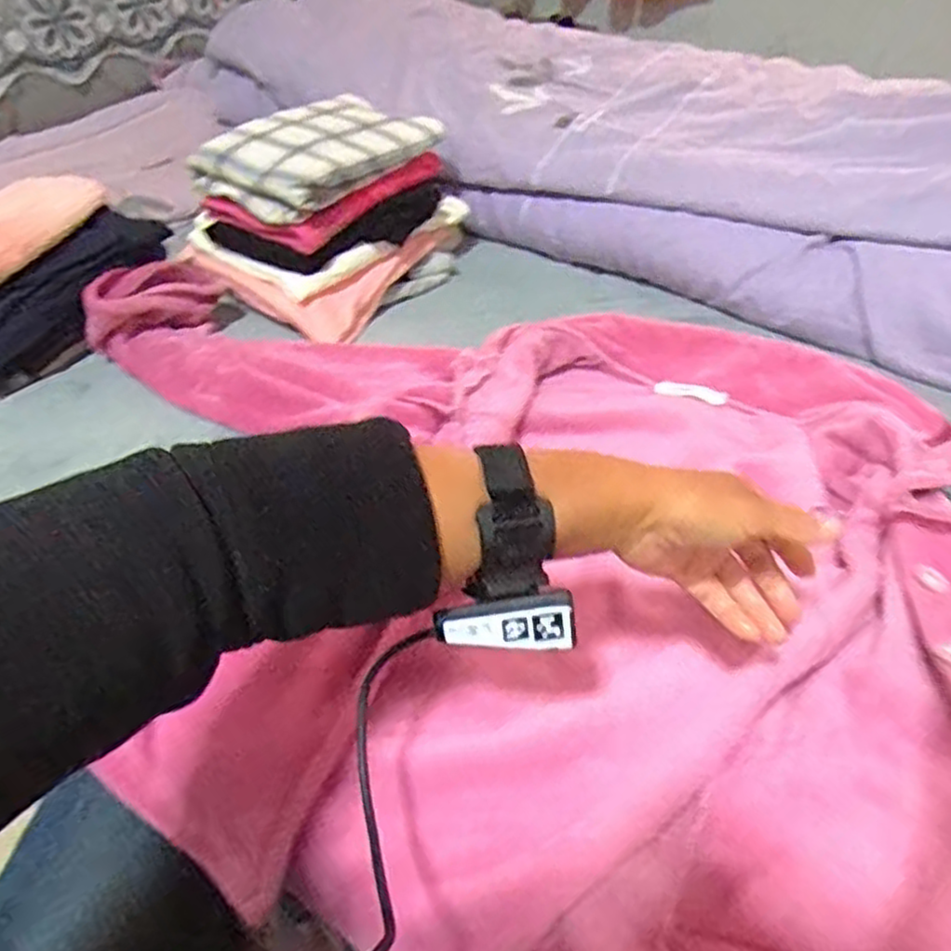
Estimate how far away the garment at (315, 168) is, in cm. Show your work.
Edges: (187, 164), (444, 127)
True span ≈ 30.4 cm
Apparent span = √((444 - 187)² + (164 - 127)²) = 260 px
Focal length ≈ 740 px
Distance = focal length · true span / apparent span = 740 · 30.4 / 260 = 86.5 cm
